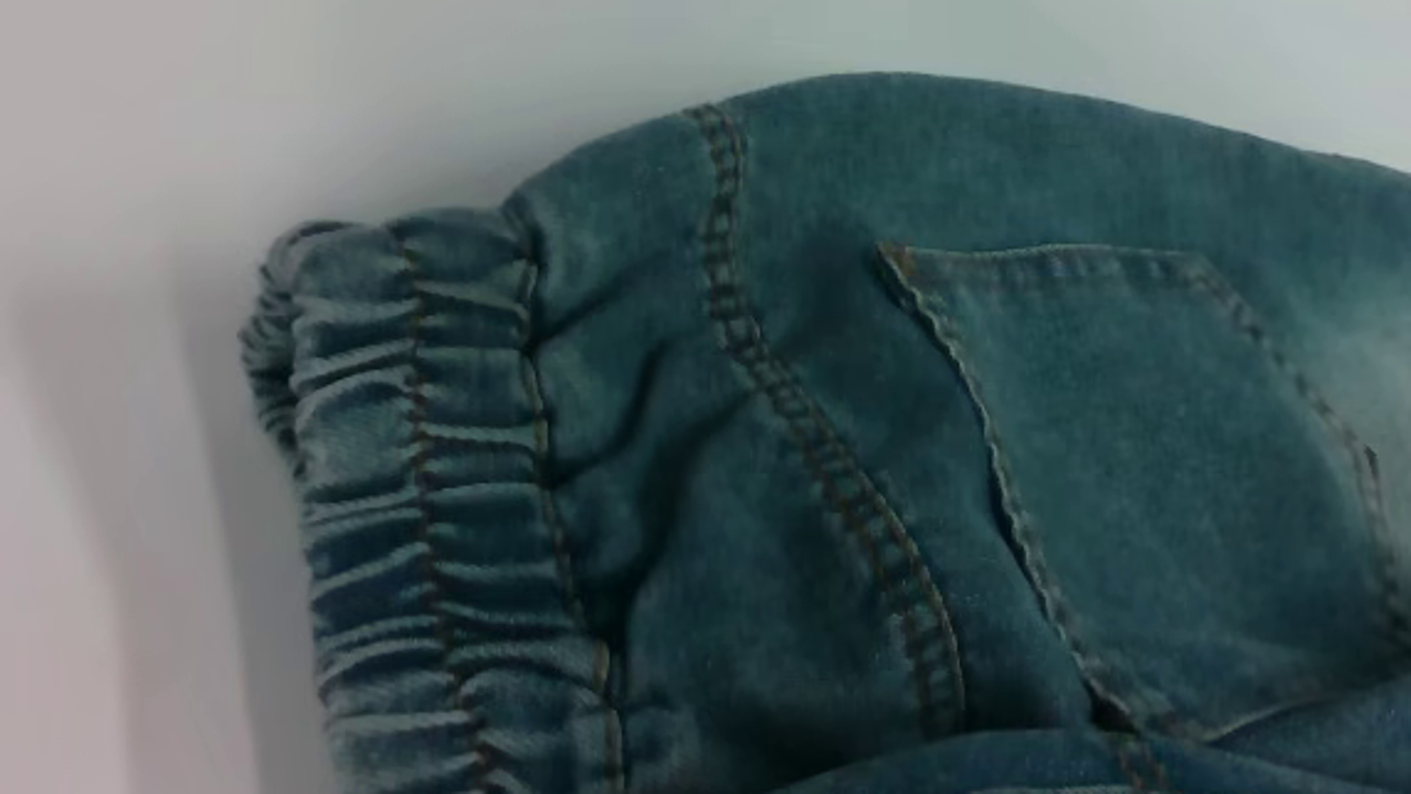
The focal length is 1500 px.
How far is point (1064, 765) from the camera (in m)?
0.258
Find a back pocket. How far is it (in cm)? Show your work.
Pixel: (1192, 501)
Edges: (1079, 247), (1284, 707)
Size in the image = sqrt((1284 - 1079)^2 + (707 - 247)^2) = 504 px
Real size ≈ 11.0 cm
Distance = focal length * real size / size in the image = 1500 * 11.0 / 504 = 32.7 cm
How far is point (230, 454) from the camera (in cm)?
23.8
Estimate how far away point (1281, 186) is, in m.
0.397
